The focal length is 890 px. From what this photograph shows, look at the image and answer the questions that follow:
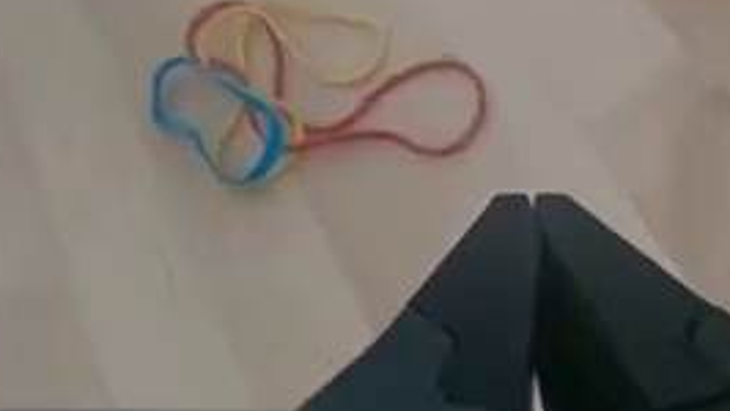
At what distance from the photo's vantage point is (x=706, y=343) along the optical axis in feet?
0.227

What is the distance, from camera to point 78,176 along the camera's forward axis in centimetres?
36.5

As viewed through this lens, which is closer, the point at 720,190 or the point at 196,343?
the point at 720,190

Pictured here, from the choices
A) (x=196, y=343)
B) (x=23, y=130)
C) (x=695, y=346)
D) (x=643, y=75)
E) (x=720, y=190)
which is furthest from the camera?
(x=23, y=130)

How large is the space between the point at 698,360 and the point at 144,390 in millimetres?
279

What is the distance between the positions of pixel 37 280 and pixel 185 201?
6.6cm

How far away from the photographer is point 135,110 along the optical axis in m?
0.365

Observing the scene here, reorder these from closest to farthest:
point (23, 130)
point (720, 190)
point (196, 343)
point (720, 190) < point (196, 343) < point (23, 130)

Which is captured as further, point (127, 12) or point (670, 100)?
point (127, 12)

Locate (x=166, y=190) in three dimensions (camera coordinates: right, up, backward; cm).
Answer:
(-7.5, 0.7, -34.7)

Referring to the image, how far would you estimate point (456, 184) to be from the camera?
11.95 inches

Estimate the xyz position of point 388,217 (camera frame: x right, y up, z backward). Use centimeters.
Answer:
(0.9, -0.4, -30.8)

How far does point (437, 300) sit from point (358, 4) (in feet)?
0.916

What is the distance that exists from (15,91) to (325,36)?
14.5 centimetres

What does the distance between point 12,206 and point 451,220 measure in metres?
0.185

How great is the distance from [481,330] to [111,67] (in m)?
0.334

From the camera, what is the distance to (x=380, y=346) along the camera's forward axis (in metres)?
0.071

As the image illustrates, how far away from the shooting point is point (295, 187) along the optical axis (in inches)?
12.86

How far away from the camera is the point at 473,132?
30.7 cm

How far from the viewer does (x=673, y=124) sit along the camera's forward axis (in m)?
0.281

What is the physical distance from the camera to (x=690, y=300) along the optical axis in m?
0.078

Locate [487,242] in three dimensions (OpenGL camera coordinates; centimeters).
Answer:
(1.3, -0.4, -9.2)

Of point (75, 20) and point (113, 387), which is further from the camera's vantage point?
point (75, 20)
